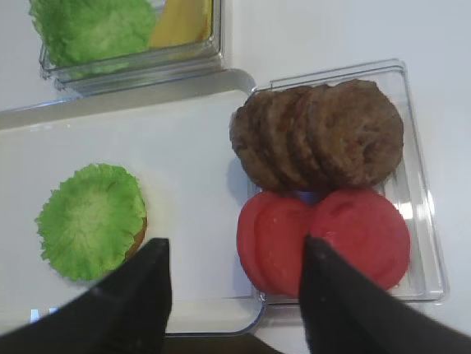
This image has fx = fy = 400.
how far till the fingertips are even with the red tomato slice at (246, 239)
approximately 6.2 in

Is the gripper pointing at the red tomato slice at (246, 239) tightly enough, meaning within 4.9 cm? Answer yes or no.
no

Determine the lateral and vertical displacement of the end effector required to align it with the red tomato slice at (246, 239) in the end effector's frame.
0.3 in right, 3.1 in down

